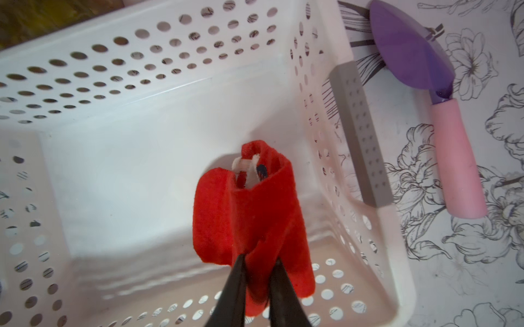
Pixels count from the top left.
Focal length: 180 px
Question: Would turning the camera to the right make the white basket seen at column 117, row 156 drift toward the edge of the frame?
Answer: yes

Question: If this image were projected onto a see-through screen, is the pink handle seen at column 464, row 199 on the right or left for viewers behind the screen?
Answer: left

